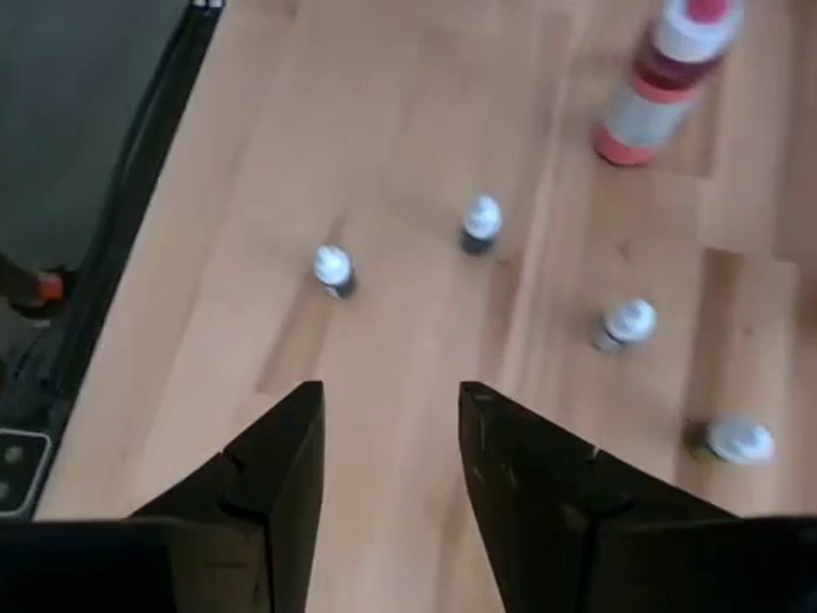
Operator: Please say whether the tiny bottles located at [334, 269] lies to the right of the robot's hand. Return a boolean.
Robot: False
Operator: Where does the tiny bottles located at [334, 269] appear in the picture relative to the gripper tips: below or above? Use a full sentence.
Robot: The tiny bottles located at [334, 269] appears above the gripper tips in the picture.
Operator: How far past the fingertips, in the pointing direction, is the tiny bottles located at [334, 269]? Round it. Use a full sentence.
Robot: The axial distance from the jaws to the tiny bottles located at [334, 269] is 17 cm.
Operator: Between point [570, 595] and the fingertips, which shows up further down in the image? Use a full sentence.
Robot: In the image, point [570, 595] appears further down.
